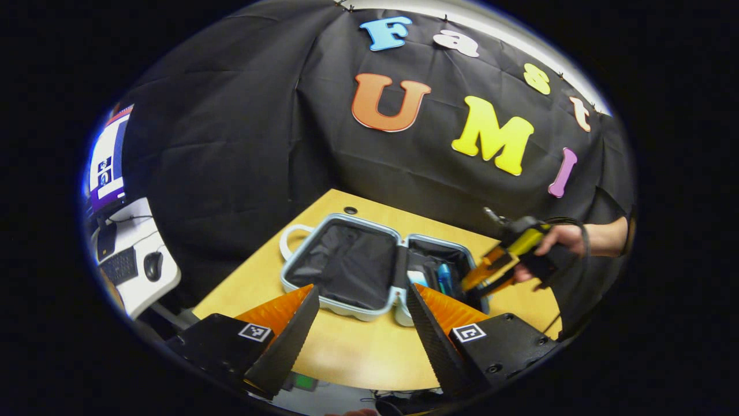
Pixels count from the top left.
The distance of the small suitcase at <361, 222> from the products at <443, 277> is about 0.292 m.
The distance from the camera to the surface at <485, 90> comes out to 0.474 m.
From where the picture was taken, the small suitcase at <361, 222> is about 0.524 m away.
